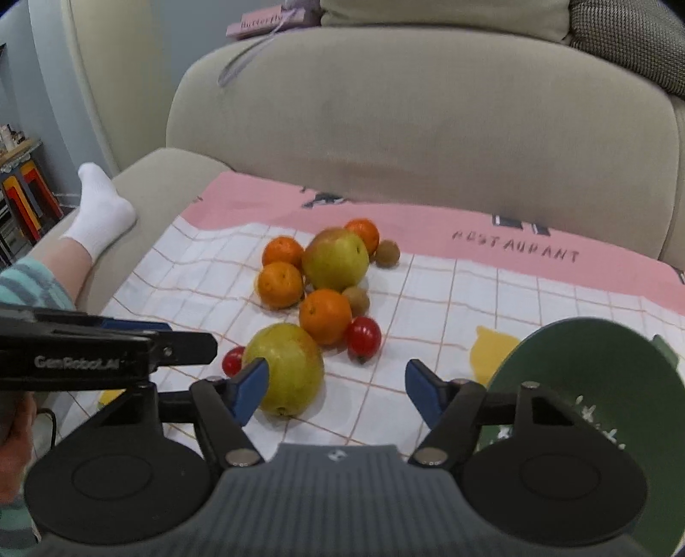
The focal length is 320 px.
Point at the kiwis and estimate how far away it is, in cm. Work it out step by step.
Location: (388, 254)
Edges: (381, 268), (394, 241)
Size in pixels = √((394 - 381)² + (268 - 241)²) = 30 px
Actual size ≈ 3.2 cm
Distance = focal length × actual size / size in pixels = 320 × 3.2 / 30 = 34.1 cm
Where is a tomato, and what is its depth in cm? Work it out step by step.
Location: (364, 336)
Edges: (353, 359), (372, 319)
Size in pixels = √((372 - 353)² + (359 - 319)²) = 44 px
Actual size ≈ 3.7 cm
Distance = focal length × actual size / size in pixels = 320 × 3.7 / 44 = 26.9 cm
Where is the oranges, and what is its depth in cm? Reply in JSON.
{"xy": [280, 285], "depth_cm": 30.3}
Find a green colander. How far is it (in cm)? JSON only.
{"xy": [600, 385], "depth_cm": 18.2}
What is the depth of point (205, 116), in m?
0.532
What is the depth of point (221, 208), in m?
0.488
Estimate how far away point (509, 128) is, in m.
0.347
